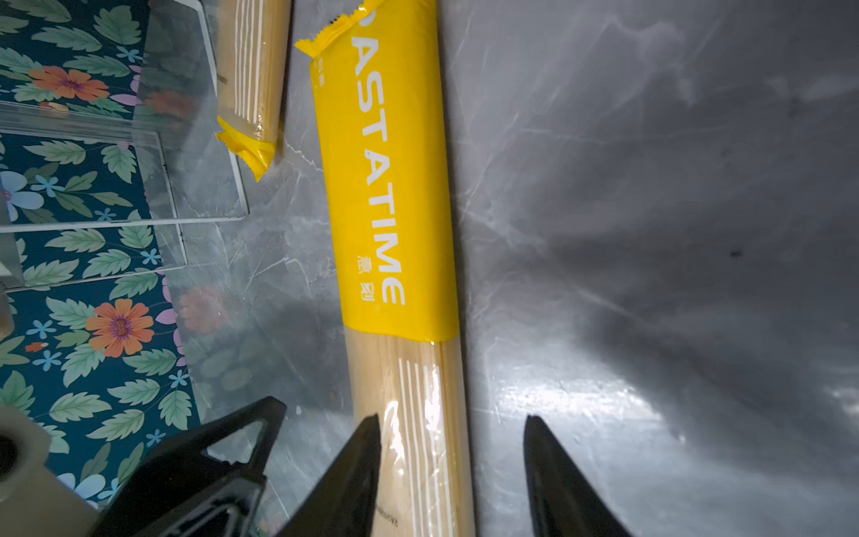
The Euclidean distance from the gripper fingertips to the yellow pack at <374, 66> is 5 inches.
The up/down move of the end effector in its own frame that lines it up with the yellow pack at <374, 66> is 4 inches up.
